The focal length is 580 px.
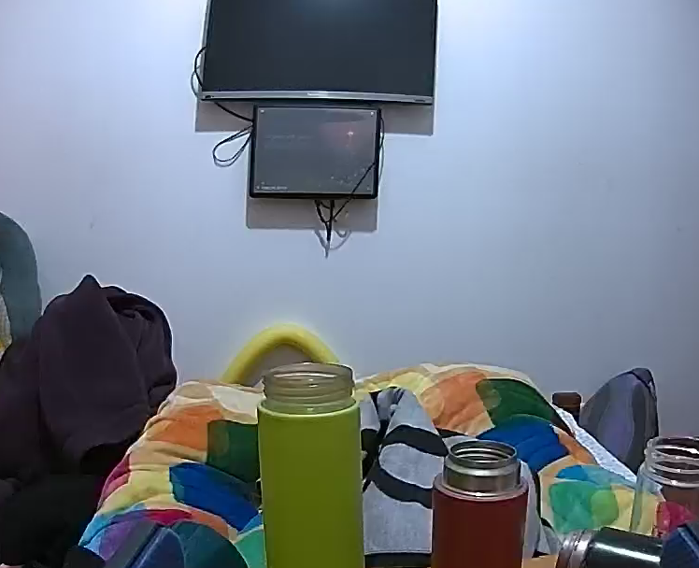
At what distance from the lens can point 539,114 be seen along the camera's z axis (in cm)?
188.3

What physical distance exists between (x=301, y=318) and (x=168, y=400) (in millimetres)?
918

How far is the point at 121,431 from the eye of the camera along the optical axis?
35.97 inches

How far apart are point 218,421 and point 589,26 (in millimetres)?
1871

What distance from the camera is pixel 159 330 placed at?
1129mm

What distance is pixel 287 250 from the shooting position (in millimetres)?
1875

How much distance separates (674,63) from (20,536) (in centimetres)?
246.6

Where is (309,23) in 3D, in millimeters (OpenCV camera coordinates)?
(-148, -847, 1735)

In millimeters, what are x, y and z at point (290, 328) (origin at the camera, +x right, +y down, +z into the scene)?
(-197, 144, 1895)

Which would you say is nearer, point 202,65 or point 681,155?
point 202,65

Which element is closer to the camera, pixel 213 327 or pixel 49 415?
pixel 49 415

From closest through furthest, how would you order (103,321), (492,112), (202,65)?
(103,321) < (202,65) < (492,112)

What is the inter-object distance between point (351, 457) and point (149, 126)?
1.74 meters

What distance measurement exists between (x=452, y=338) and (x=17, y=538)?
153.1 cm

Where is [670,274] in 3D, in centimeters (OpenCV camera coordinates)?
(123.0, -6.9, 197.8)

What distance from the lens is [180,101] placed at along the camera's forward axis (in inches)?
70.72

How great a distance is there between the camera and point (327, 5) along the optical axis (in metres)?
1.73

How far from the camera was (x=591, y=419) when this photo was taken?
184.8 centimetres

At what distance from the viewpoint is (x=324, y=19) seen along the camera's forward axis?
5.697ft

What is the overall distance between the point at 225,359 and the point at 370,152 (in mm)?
823

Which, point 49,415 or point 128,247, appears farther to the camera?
point 128,247

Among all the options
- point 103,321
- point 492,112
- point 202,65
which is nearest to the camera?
point 103,321

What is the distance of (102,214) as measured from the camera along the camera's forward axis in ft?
5.94
